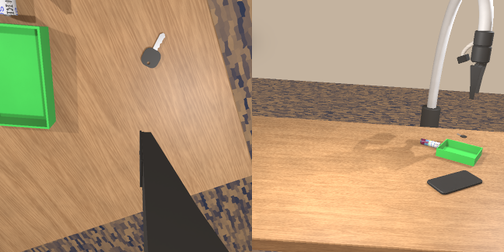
How far is pixel (128, 126) to pixel (80, 103) (mm)?
75
What's the camera depth reading for pixel (113, 138) (mm)?
321
Depth of pixel (80, 103) from the viewer (mm)?
299
Do you think pixel (128, 126) or the key near (152, 53) is closer to the camera?
key near (152, 53)
What depth does the camera see pixel (16, 21) at (mm)?
258
please estimate depth for the tray near (11, 75)
Give it in mm.
283
